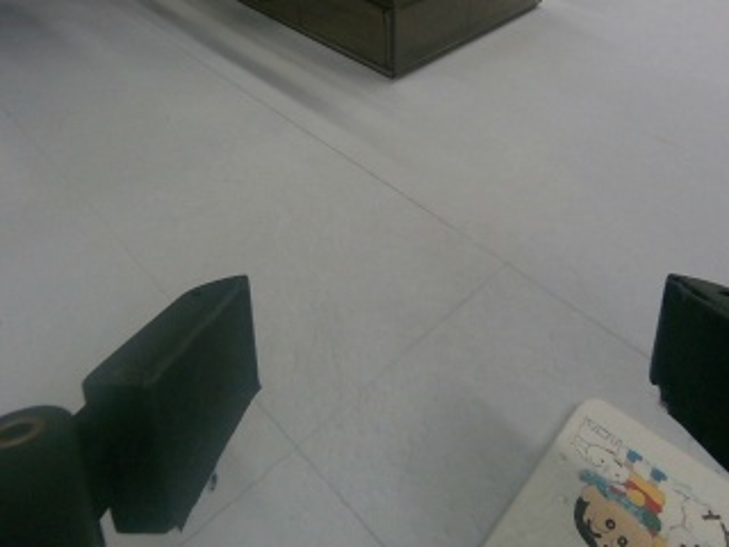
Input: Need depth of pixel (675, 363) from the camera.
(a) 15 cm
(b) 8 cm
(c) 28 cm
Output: (b)
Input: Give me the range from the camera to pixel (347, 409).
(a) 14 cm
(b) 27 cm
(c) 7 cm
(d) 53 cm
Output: (a)
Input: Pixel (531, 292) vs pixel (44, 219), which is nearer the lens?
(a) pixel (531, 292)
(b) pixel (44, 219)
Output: (a)
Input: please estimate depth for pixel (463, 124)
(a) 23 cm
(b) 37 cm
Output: (a)
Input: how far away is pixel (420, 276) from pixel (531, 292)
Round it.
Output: 4 cm
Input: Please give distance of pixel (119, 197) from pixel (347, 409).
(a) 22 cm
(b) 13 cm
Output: (b)
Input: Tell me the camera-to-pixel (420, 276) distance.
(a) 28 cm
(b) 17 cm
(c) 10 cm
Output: (b)
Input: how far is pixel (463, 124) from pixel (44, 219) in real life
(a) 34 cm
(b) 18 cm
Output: (b)
